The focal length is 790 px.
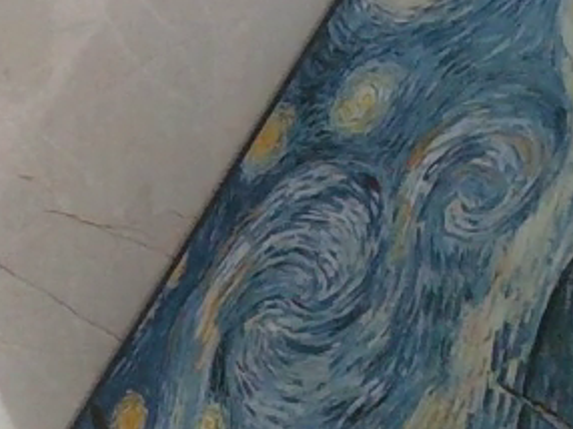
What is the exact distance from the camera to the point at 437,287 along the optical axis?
12.2 cm

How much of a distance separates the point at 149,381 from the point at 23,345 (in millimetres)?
30

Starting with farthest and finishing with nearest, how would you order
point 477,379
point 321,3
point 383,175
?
point 321,3 → point 383,175 → point 477,379

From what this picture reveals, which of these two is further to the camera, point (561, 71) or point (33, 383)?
point (33, 383)

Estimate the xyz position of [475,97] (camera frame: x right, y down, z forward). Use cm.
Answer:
(3.0, -1.8, 12.9)

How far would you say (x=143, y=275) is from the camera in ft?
0.589

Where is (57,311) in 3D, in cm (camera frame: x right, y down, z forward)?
(-5.2, 2.2, 17.2)

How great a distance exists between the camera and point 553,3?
0.405ft

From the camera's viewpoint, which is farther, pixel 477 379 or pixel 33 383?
pixel 33 383

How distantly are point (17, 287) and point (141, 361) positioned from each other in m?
0.033

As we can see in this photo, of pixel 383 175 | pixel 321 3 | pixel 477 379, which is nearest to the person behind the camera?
pixel 477 379

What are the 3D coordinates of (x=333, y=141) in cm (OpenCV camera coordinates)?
(0.9, -1.4, 15.2)

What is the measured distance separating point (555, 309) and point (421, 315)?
0.021 meters

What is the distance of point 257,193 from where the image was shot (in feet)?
0.542

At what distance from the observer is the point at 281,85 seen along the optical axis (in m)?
0.176

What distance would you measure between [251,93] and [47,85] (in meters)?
0.045

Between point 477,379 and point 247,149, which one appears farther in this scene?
point 247,149

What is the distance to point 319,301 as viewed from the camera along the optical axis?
13.9 cm

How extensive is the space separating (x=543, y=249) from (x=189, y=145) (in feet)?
0.277

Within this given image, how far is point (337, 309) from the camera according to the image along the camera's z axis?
13.5 centimetres

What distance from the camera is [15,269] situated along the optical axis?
163 mm

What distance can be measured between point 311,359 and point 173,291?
5.1cm

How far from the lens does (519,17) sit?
0.128 m
